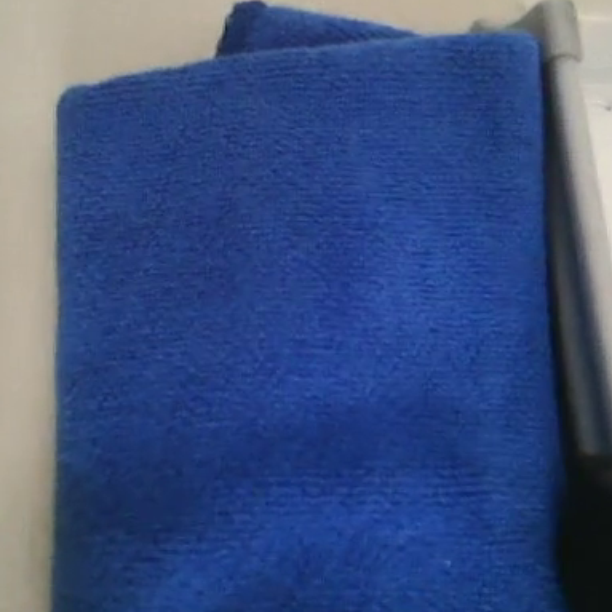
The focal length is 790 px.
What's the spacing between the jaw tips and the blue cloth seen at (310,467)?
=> Around 0.011 metres to the blue cloth seen at (310,467).
